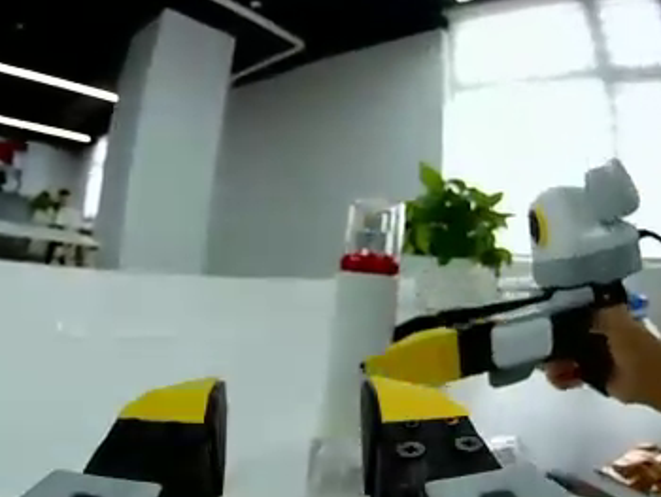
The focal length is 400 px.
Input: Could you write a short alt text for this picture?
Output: A robot gripper's view of a white table in a bright room, with a second yellow-tipped gripper reaching in from the right.
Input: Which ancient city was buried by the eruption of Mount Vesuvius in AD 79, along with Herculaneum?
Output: Pompeii
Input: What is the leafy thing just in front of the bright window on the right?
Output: It's a green plant in a pale pot.
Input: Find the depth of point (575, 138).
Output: Approx. 6.4 ft
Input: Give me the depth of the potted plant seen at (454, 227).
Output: Approx. 3.3 ft
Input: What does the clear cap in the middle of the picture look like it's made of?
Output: It looks like transparent plastic.
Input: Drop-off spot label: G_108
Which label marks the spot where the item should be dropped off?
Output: The drop-off spot is labelled G_108.
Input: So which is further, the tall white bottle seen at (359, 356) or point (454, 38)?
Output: Point (454, 38)
